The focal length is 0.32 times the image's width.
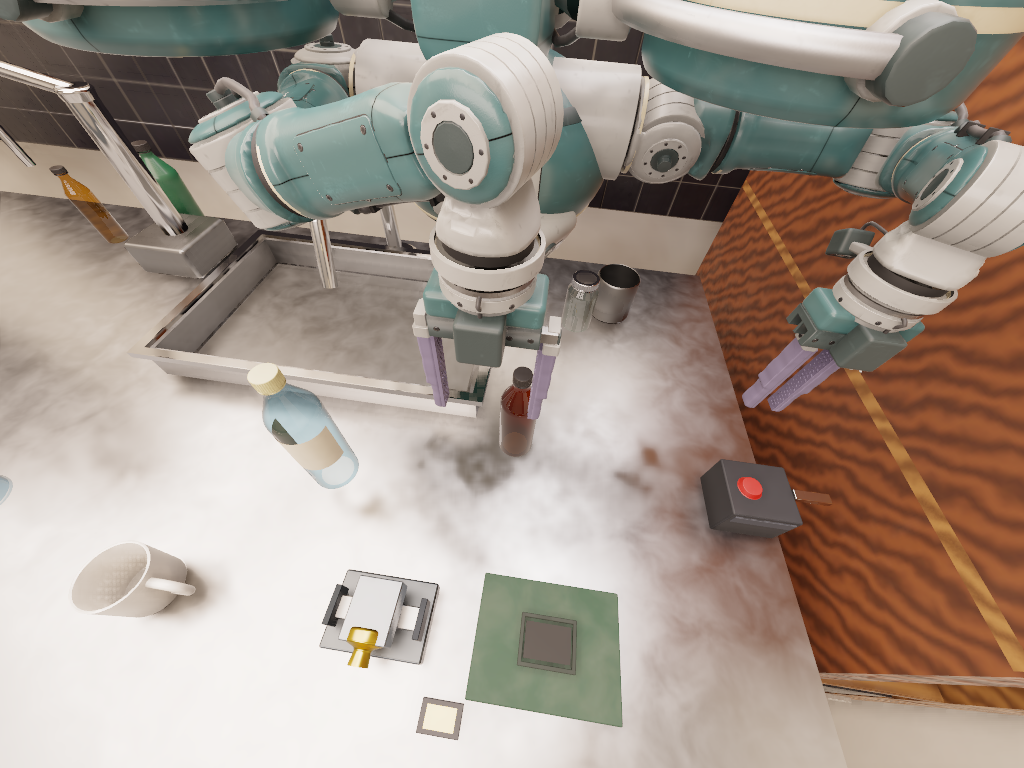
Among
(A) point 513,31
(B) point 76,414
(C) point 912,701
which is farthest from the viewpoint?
(C) point 912,701

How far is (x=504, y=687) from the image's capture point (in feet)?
1.46

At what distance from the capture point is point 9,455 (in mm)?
605

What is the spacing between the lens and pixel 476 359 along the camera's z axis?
0.804 feet

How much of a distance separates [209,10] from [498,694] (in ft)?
2.26

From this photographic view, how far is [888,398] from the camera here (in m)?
0.55

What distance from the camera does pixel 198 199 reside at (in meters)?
1.56

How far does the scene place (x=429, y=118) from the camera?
14.9 centimetres

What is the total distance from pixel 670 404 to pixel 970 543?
15.95 inches

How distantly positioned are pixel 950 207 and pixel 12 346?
55.17 inches

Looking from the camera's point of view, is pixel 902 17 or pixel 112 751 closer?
pixel 902 17

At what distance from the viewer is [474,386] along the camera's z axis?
2.122 ft

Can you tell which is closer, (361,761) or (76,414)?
(361,761)

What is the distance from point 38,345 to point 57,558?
20.42 inches

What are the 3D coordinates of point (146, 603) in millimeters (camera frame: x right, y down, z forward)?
(-459, 276, 457)

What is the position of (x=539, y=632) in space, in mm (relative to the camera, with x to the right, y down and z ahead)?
(36, 327, 479)

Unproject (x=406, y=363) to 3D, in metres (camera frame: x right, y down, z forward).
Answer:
(-0.219, -0.043, 0.755)

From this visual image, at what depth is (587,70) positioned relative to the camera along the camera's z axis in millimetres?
383

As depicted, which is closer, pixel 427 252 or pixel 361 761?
pixel 361 761

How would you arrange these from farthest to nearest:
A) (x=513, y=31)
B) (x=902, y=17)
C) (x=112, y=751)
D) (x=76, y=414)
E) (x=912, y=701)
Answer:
1. (x=912, y=701)
2. (x=76, y=414)
3. (x=112, y=751)
4. (x=513, y=31)
5. (x=902, y=17)

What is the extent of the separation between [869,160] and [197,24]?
61.1cm

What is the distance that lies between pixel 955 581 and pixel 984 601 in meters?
0.03

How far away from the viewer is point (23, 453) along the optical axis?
1.995 ft
